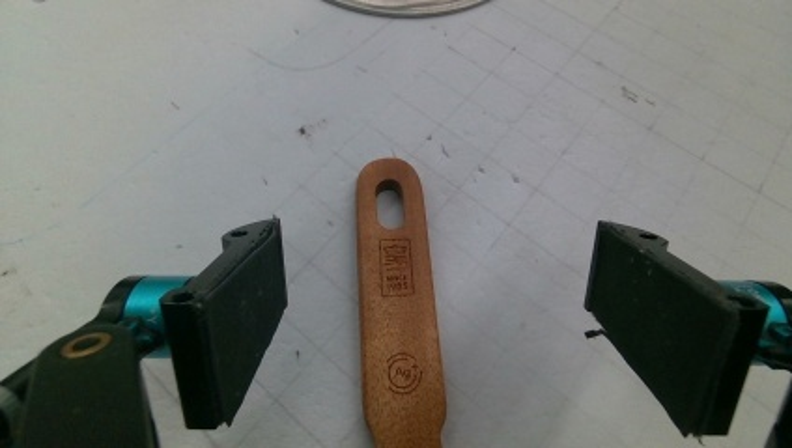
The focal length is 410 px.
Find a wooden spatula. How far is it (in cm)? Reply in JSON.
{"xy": [400, 340], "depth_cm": 12.6}
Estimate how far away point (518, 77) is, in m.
0.185
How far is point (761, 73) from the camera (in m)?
0.191
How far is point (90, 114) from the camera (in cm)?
16.9
